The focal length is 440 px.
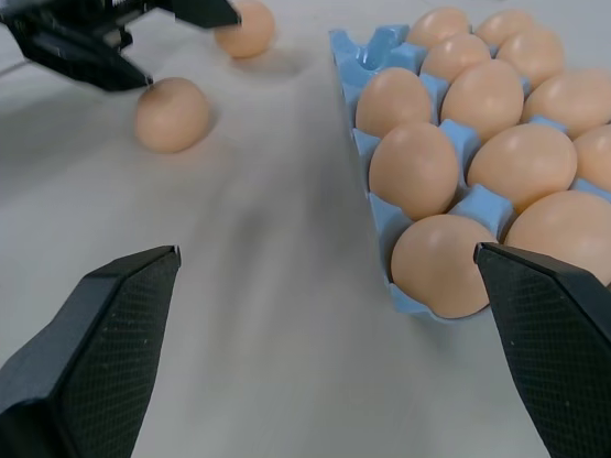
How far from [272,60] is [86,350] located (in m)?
0.323

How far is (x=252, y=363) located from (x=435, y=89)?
17.6 cm

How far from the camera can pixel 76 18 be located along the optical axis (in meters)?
0.241

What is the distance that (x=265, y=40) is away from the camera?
33.2 centimetres

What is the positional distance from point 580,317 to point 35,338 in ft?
0.268

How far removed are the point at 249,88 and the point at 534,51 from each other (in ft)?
0.619

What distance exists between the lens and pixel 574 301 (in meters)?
0.068

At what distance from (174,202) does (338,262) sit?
9.9 cm

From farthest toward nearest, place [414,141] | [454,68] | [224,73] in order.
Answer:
[224,73] → [454,68] → [414,141]

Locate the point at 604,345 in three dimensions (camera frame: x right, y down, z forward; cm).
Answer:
(4.3, 1.7, 6.1)

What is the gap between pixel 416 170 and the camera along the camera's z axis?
0.189 meters

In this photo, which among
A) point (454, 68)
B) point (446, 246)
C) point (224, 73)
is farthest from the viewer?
point (224, 73)

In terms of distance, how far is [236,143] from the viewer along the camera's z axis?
0.276 m

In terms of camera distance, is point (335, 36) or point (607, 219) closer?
point (607, 219)

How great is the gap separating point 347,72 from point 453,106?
7.7 cm

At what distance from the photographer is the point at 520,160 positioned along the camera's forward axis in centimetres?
18.6

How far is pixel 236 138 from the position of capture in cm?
27.9

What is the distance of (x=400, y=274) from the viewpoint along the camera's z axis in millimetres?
169

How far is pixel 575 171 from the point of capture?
0.188 metres

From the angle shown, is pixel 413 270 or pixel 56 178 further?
pixel 56 178

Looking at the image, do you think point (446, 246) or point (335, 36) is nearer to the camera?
point (446, 246)

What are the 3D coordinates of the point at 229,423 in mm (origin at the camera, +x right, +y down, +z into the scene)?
(-28, 71, 160)

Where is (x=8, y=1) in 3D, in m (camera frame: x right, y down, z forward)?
(-0.146, -0.111, 0.210)
